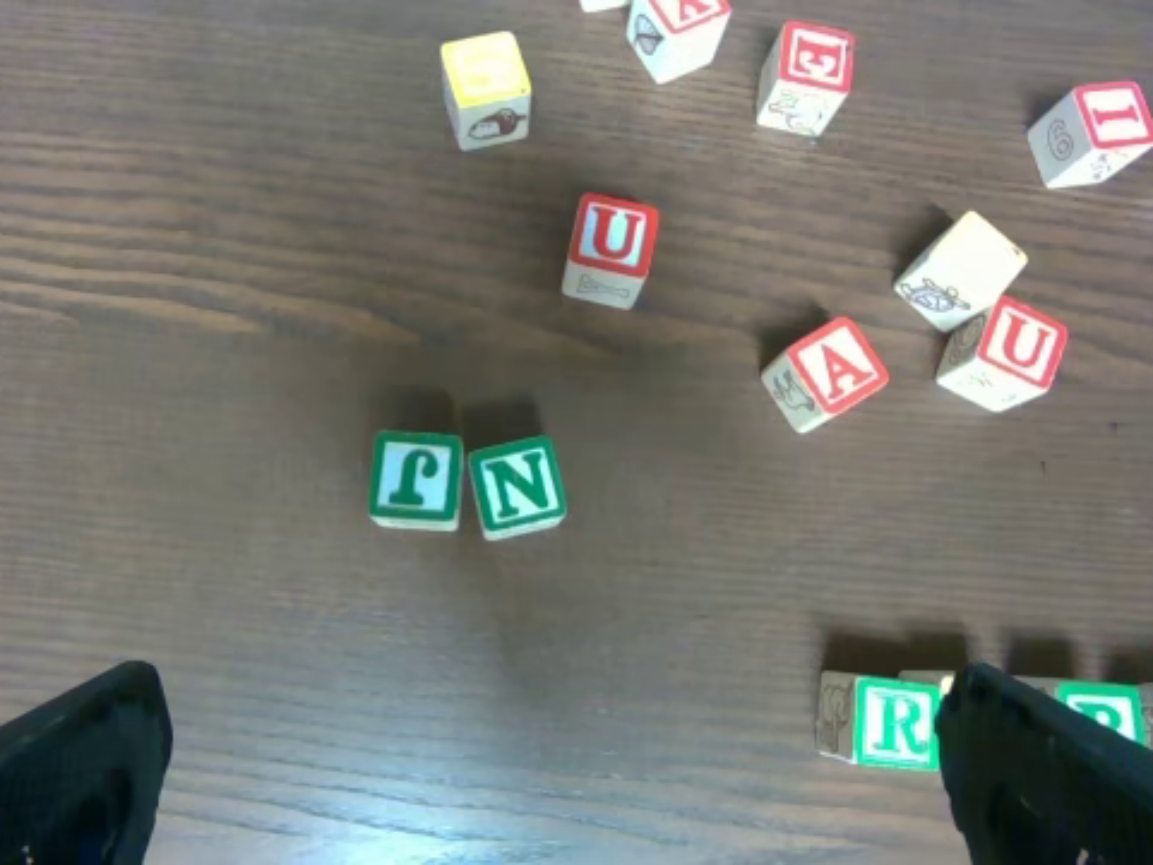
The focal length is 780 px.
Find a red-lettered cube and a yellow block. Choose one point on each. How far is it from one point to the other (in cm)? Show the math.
Red-lettered cube: pixel (825, 373), depth ≈ 28.5 cm
Yellow block: pixel (484, 63), depth ≈ 30.3 cm
Offset across the image ≈ 17.6 cm
Depth offset = 30.3 − 28.5 = 1.8 cm
Distance = √(offset across the image² + depth offset²) = √(17.6² + 1.8²) = 17.7 cm
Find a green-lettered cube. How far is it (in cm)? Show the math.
Position in the image: (414, 472)
Opposite edges: (413, 526), (419, 433)
Size in the image = √((419 − 413)² + (526 − 433)²) = 93 px
True size ≈ 3.2 cm
Distance = focal length × true size / size in the image = 780 × 3.2 / 93 = 26.8 cm
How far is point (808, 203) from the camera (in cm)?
33.5
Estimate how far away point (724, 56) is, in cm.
34.9
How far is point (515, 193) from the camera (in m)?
0.326
